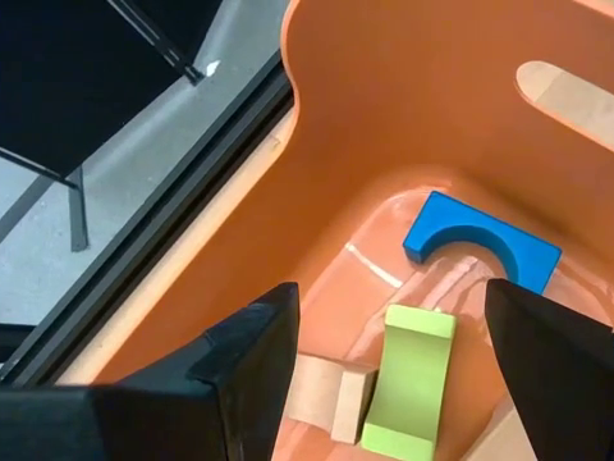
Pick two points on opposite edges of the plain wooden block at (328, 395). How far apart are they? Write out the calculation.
True size ≈ 2.9 cm
Edges: (321, 428), (337, 362)
Apparent size = √((337 − 321)² + (428 − 362)²) = 68 px
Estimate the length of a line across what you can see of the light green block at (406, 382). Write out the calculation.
True size ≈ 2.8 cm
Edges: (377, 377), (443, 390)
Apparent size = √((443 − 377)² + (390 − 377)²) = 67 px
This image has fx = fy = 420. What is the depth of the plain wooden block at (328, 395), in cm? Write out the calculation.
Distance = focal length × true size ÷ apparent size = 420 × 2.9 ÷ 68 = 17.9 cm
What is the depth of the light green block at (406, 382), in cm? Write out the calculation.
Distance = focal length × true size ÷ apparent size = 420 × 2.8 ÷ 67 = 17.6 cm
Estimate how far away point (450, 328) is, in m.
0.165
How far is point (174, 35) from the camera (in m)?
1.215
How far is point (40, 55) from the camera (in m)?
1.013
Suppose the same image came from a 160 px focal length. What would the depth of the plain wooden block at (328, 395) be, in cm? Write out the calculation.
Distance = focal length × true size ÷ apparent size = 160 × 2.9 ÷ 68 = 6.8 cm
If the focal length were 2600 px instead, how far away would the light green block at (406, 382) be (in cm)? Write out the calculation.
Distance = focal length × true size ÷ apparent size = 2600 × 2.8 ÷ 67 = 108.7 cm
